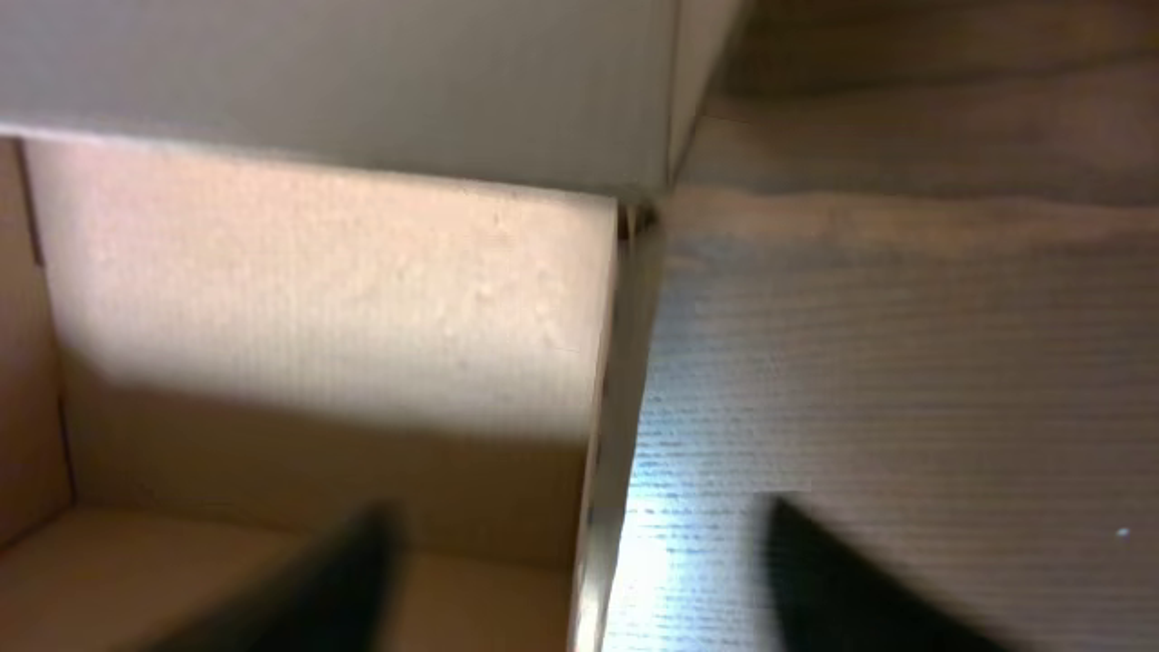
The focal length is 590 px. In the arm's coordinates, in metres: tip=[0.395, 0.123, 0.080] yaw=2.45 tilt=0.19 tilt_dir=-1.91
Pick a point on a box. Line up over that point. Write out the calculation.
Box: at (312, 341)
Where the gripper would land: (595, 364)
Offset right in the image ~ -0.092 m
Offset up in the image ~ 0.004 m
Image right, in the arm's axes = (cos(yaw), sin(yaw)) = (cos(2.45), sin(2.45)) = (-0.770, 0.638)
Image up, in the arm's axes = (-sin(yaw), cos(yaw)) = (-0.638, -0.770)
Move = offset right * image right + offset up * image up = -0.092 * (-0.770, 0.638) + 0.004 * (-0.638, -0.770) = (0.068, -0.062) m
Target = tip + move = (0.395, 0.123) + (0.068, -0.062) = (0.463, 0.061) m
Length of the move = sqrt(0.068**2 + (-0.062)**2) = 0.092 m
Lined up before the move (within 0.02 m)? 0.092 >= 0.02, so no
